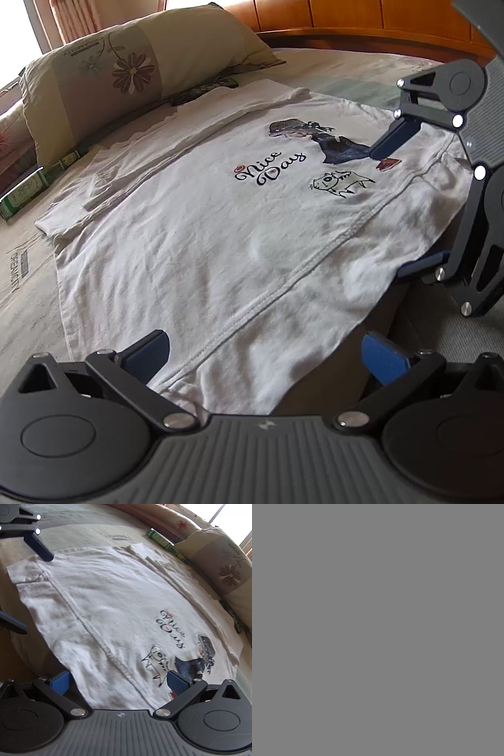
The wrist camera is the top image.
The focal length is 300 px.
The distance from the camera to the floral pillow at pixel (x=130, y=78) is 547 mm.
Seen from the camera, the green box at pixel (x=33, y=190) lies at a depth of 478 mm.
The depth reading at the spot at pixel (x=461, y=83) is 127 mm.
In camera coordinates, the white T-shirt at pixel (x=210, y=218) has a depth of 271 mm.
